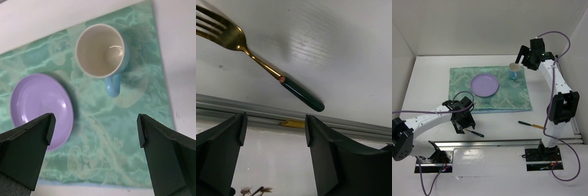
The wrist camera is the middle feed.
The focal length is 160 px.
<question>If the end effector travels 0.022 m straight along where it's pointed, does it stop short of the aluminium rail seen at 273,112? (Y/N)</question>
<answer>Y</answer>
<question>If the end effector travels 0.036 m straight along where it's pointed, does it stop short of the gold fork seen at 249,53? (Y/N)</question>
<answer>Y</answer>
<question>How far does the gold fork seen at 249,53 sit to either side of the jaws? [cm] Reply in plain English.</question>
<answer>In the left-right direction, the gold fork seen at 249,53 is displaced from the claw by 2.5 cm left.</answer>
